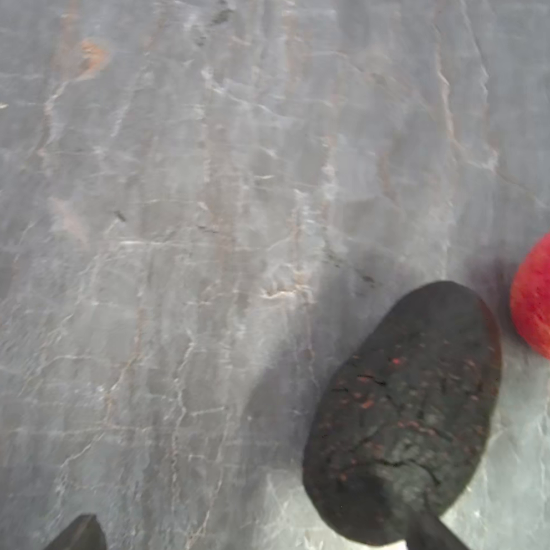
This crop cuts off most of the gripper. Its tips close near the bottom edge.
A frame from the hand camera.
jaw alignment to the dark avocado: Right 4.5 cm, then up 1.3 cm.
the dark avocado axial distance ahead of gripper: 2.2 cm.
